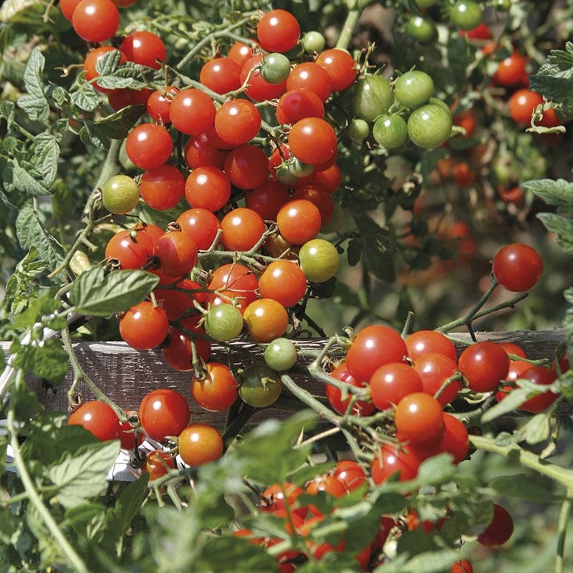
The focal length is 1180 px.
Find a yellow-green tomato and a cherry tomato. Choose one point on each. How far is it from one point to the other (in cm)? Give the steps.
Yellow-green tomato: pixel (319, 260), depth ≈ 58.0 cm
Cherry tomato: pixel (374, 351), depth ≈ 52.5 cm
Gap across the image ≈ 4.8 cm
Depth gap = 58.0 - 52.5 = 5.5 cm
Total distance = √(gap across the image² + depth gap²) = √(4.8² + 5.5²) = 7.3 cm
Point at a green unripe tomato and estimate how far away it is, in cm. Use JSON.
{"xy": [372, 97], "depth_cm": 62.6}
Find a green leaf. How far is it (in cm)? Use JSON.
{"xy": [110, 291], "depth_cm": 50.8}
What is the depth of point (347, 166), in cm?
75.0
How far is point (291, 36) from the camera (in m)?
0.63
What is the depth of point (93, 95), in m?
0.61
